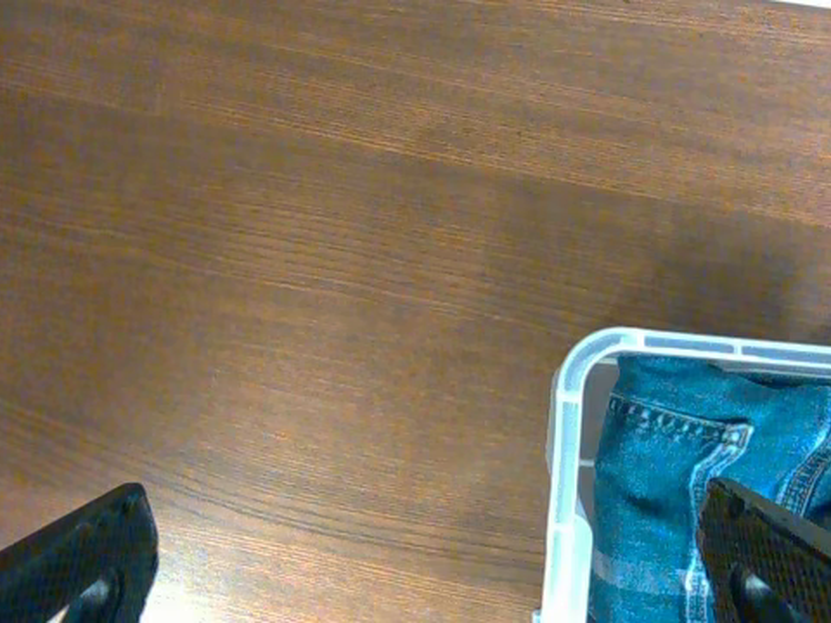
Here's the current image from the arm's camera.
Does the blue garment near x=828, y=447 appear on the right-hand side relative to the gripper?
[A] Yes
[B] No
[A]
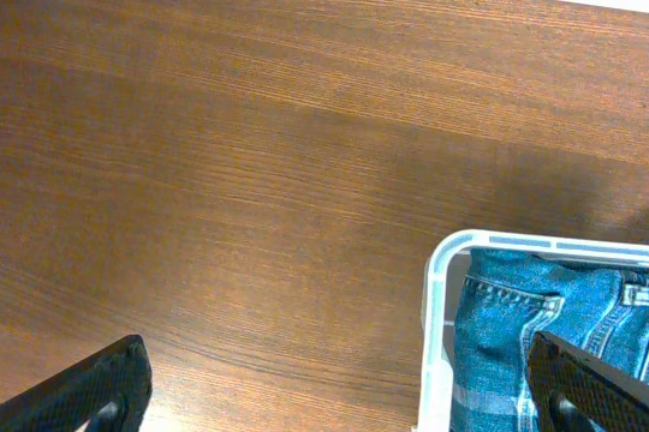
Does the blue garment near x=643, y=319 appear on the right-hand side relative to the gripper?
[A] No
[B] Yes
[B]
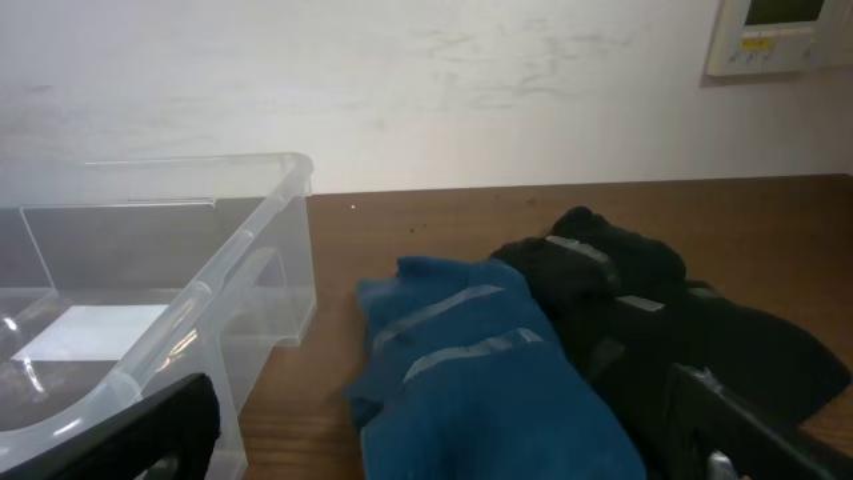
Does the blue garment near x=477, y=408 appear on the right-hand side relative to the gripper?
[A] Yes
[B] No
[A]
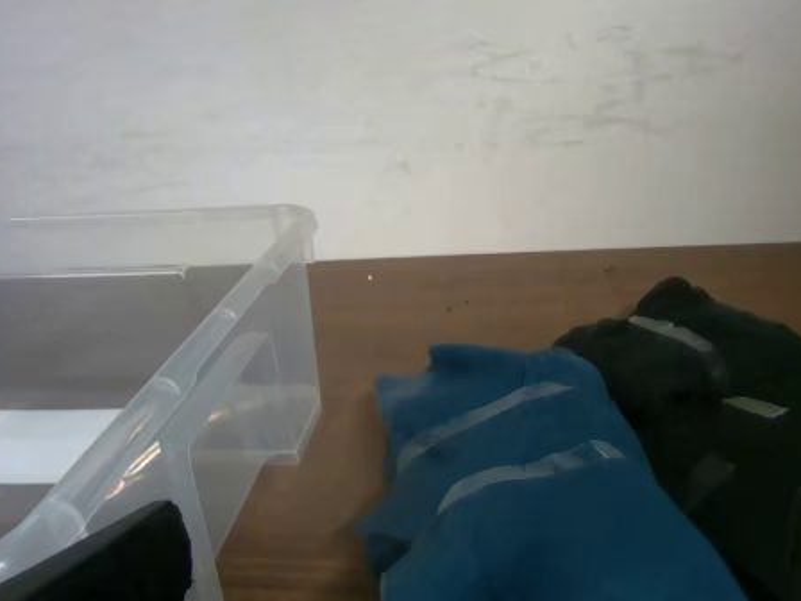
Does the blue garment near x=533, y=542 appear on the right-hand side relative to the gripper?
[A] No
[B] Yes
[B]
